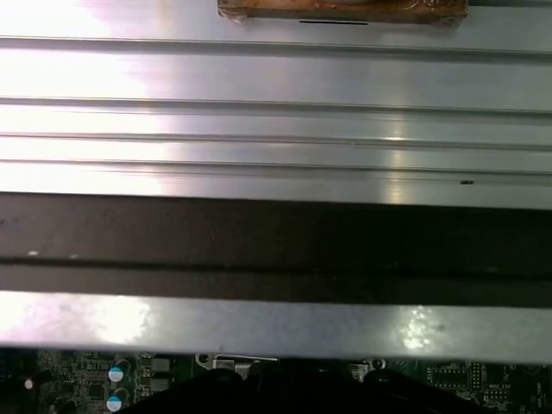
Query: How far back from the lens is the spot at pixel (273, 178)? (in cm) Leave out the unit.
Result: 22.5
Query: Along the viewing direction, how far away is the spot at pixel (403, 111)? (in cm) Leave out the unit.
Result: 22.4
Query: What's the distance from my viewpoint to the spot at pixel (390, 93)? (in cm) Leave out the unit.
Result: 22.2
Query: Does the spot at pixel (152, 86) lie farther from the camera than the spot at pixel (46, 363)?
Result: yes
